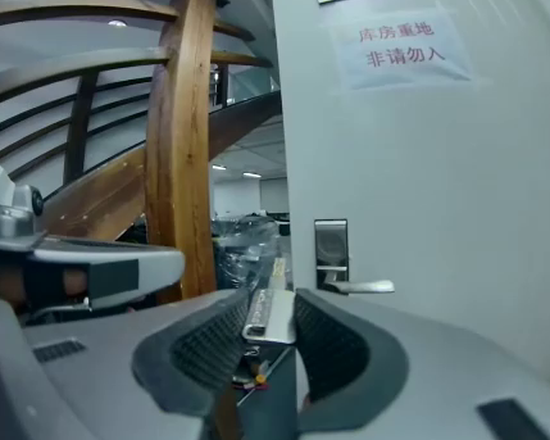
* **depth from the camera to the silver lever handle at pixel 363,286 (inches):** 13.1
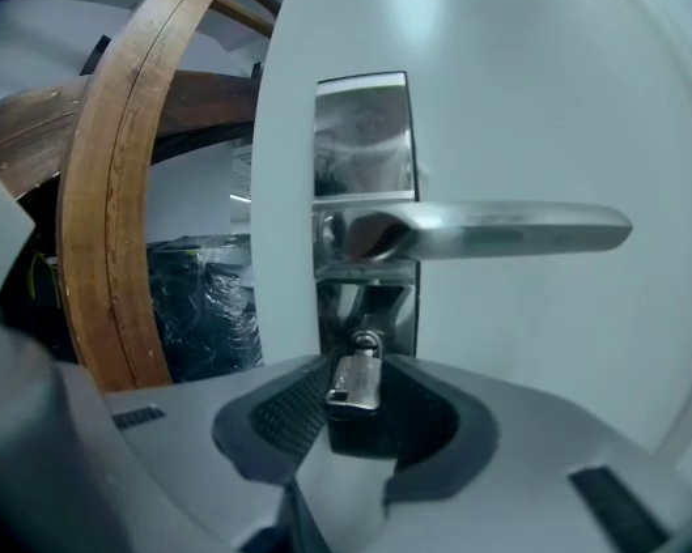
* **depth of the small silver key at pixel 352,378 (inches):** 4.2
